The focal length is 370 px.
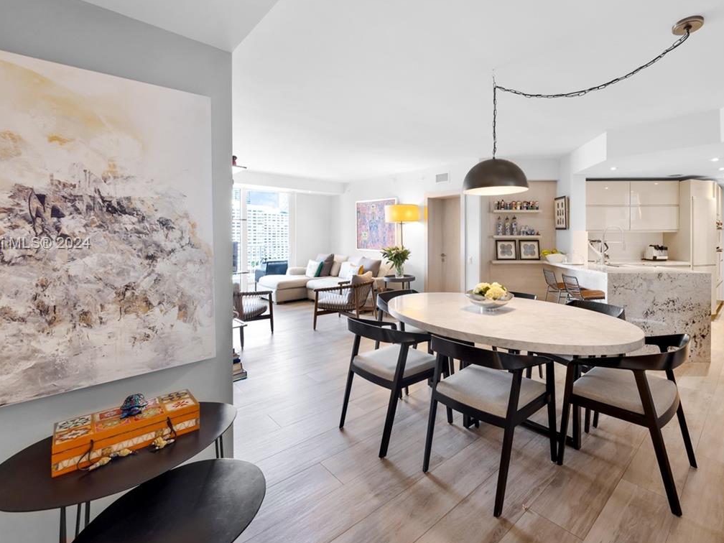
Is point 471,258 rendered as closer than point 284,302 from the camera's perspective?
Yes

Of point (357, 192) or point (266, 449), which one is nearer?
point (266, 449)

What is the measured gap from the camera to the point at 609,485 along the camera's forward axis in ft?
5.89

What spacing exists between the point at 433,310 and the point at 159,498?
1664mm

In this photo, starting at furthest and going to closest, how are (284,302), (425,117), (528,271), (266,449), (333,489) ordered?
(284,302) → (528,271) → (425,117) → (266,449) → (333,489)

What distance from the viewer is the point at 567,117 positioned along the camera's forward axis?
3177 millimetres

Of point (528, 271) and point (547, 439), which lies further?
point (528, 271)

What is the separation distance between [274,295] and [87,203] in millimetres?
5865

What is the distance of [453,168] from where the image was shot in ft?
18.8

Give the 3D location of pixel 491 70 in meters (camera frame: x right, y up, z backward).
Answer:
(0.93, 1.42, -2.38)

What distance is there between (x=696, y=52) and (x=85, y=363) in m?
3.52

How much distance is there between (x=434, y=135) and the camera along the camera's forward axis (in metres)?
4.18

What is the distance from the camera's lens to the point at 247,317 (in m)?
4.84

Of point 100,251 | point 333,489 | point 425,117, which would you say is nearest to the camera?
point 100,251

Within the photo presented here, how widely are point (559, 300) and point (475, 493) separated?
325 centimetres

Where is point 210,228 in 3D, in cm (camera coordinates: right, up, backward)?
(-64, 21, -185)

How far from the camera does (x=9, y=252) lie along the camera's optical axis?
151 centimetres

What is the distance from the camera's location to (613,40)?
6.00 ft

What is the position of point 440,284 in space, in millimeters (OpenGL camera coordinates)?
(1553, -216, -6716)

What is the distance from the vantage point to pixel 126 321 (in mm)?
1717

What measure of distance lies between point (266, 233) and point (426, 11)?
276 inches

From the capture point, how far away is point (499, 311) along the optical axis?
2.46 m

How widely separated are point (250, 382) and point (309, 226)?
17.5 ft
